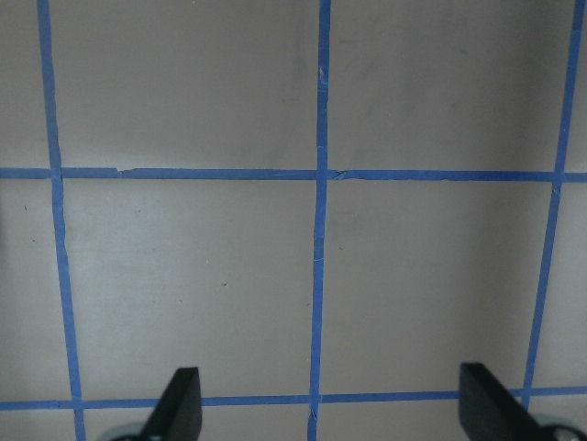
Query: Looking at this photo, what's the depth of the surface at column 297, row 186, in mm? Roughly is fine.
Result: 412 mm
Query: Report the point-to-point distance between the surface at column 135, row 25 and the surface at column 211, row 89. Use mm. Roughly is fine.
Result: 84 mm
Query: What depth does the camera see the surface at column 211, row 89 at, in mm? Roughly is fine.
Result: 389 mm
